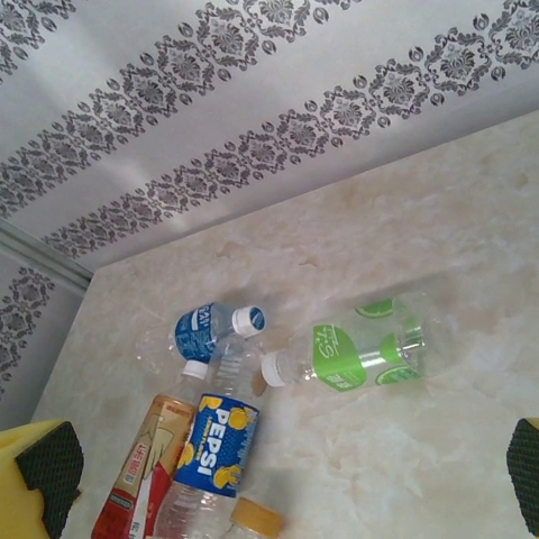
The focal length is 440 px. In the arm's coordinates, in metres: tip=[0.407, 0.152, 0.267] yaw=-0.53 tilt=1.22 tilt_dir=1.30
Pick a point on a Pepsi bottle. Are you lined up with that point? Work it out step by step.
Pepsi bottle: pixel (209, 449)
Spot straight below the gripper: below the image
Error right in the image ≈ -0.224 m
Error up in the image ≈ 0.092 m
Image right, in the arm's axes = (cos(yaw), sin(yaw)) = (cos(-0.53), sin(-0.53)) = (0.863, -0.506)
Image up, in the arm's axes = (-sin(yaw), cos(yaw)) = (0.506, 0.863)
Move = error right × image right + error up × image up = -0.224 × (0.863, -0.506) + 0.092 × (0.506, 0.863) = (-0.147, 0.193) m
New position = tip + move = (0.407, 0.152) + (-0.147, 0.193) = (0.260, 0.345) m
Length of the move = √((-0.147)² + 0.193²) = 0.243 m
Lined up (within 0.02 m)? 0.243 ≥ 0.02, so no
